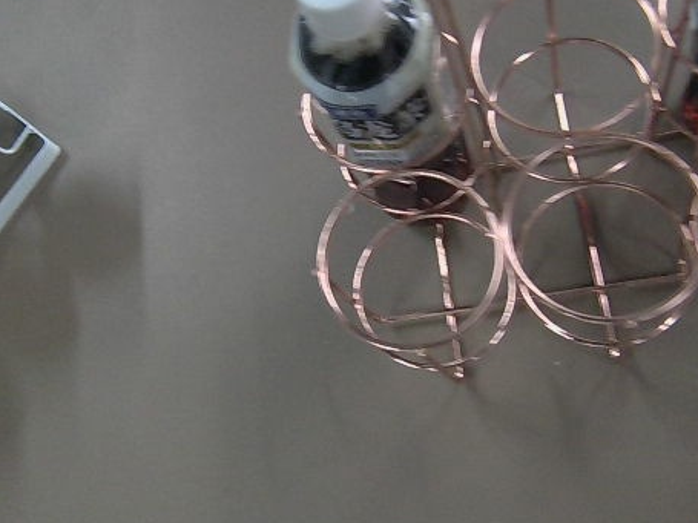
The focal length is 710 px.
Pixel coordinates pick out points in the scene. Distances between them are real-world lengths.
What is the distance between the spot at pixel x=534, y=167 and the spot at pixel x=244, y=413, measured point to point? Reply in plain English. Looks like 23.8 cm.
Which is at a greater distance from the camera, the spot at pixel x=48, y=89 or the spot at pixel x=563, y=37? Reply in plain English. The spot at pixel x=48, y=89, it's more distant.
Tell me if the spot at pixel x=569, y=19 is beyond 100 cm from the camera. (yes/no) no
